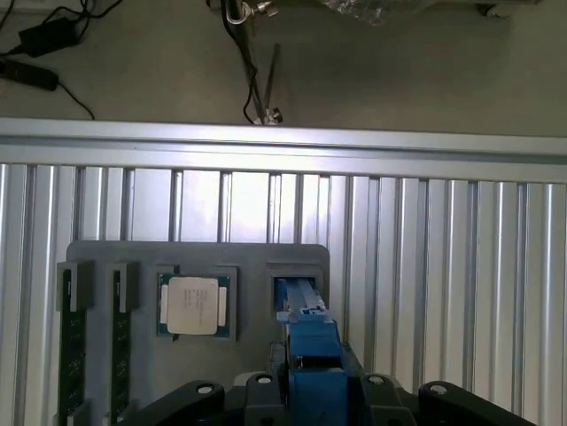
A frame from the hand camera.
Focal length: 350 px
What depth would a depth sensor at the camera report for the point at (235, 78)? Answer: About 1147 millimetres.
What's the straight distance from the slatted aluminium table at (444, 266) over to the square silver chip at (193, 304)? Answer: About 199 millimetres.
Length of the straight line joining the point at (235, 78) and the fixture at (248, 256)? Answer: About 1012 millimetres.
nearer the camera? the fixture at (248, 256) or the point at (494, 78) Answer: The fixture at (248, 256).
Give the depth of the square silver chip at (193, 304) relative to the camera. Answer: About 254 millimetres.
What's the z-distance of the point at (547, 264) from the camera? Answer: About 281 millimetres.
